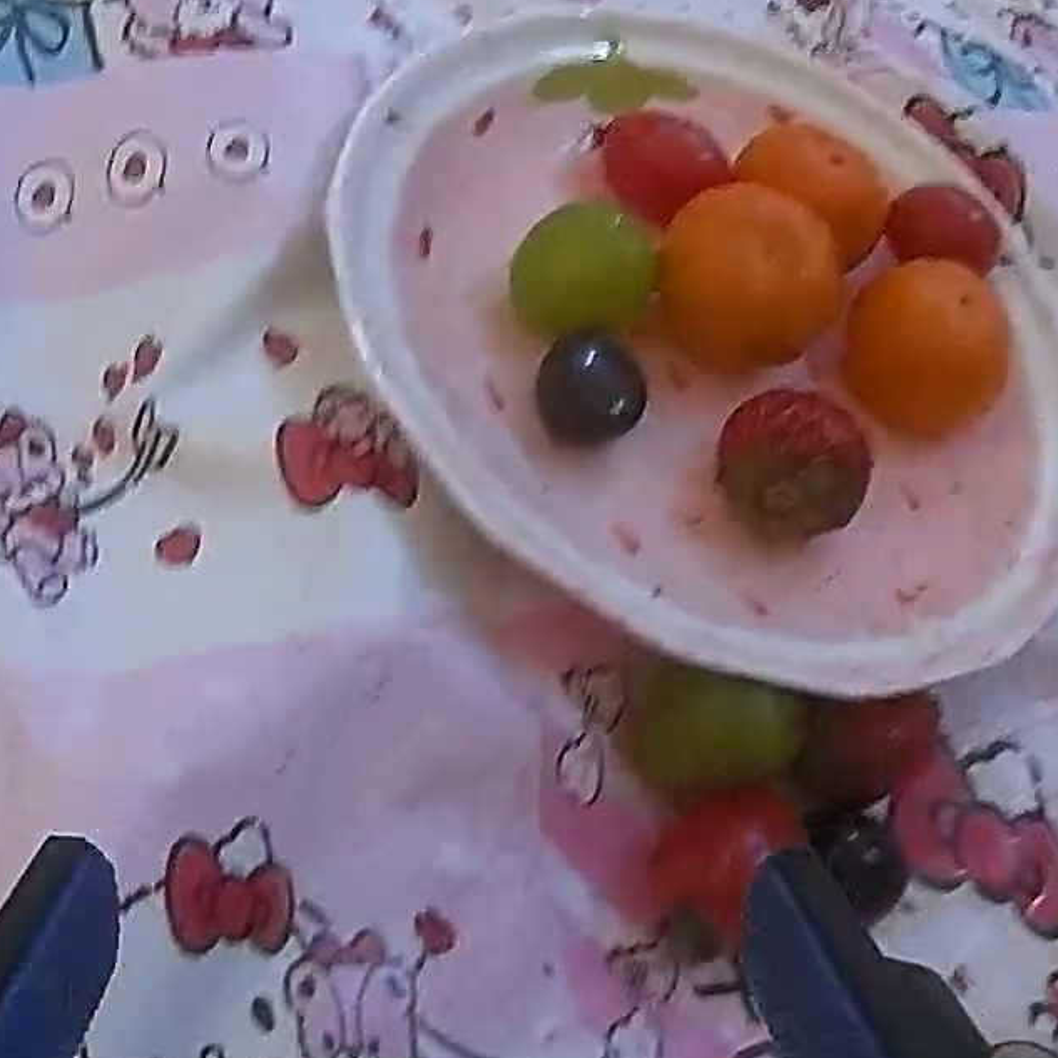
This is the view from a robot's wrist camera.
### If the green grape at x=582, y=269 rolls and bumps the strawberry at x=796, y=465, does the strawberry at x=796, y=465 get pushed right or left as the camera sees it?
right

### The gripper is over the green grape at x=582, y=269 and must go to the strawberry at x=796, y=465. Which way across the image should it move, left or right?
right

### Should a rope on the round glossy red tomato at x=712, y=849 be pulled rightwards to centre it in the frame?
no

### With x growing to the right, is centre_x minus the round glossy red tomato at x=712, y=849's x less than zero?
yes

### Turn the image a quarter turn anticlockwise: which of the green grape at x=582, y=269 or the round glossy red tomato at x=712, y=849 is then nearer the right-hand edge?
the round glossy red tomato

